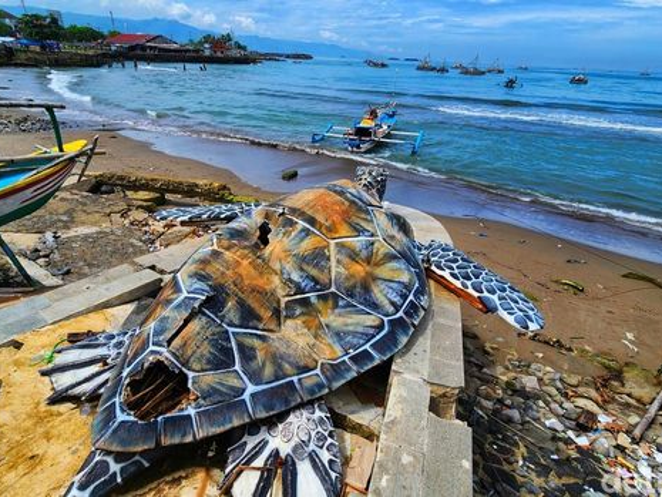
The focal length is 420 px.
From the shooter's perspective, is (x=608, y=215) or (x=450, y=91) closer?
(x=608, y=215)

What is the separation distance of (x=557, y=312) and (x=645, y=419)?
2.44 metres

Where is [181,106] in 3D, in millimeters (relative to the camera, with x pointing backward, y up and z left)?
(-28393, 9879, 10405)

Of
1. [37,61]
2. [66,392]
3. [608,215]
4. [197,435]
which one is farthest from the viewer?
[37,61]

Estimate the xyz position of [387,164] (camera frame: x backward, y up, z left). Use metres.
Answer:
(-16.52, 3.32, -2.22)

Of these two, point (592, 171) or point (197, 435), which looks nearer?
point (197, 435)

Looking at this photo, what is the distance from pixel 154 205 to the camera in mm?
8769

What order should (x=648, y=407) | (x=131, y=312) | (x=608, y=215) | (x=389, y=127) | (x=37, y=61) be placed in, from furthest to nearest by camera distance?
(x=37, y=61), (x=389, y=127), (x=608, y=215), (x=648, y=407), (x=131, y=312)

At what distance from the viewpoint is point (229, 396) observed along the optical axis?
2549mm

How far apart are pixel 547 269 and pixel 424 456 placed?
700 cm

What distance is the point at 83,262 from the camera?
6277 mm

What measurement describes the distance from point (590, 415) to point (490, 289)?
168cm

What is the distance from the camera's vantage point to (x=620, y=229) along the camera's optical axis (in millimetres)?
11188

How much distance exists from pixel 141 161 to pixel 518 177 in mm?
13445

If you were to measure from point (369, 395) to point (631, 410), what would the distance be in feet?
11.5

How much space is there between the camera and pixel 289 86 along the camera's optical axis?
49978 millimetres

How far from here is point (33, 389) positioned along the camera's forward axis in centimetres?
310

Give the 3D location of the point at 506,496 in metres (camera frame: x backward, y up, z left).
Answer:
(-3.48, -2.04, -1.43)

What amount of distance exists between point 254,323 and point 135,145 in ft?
52.5

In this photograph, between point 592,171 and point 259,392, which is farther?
point 592,171

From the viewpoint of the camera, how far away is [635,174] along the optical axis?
1636cm

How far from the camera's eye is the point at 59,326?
3.69 m

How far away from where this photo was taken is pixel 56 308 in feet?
12.4
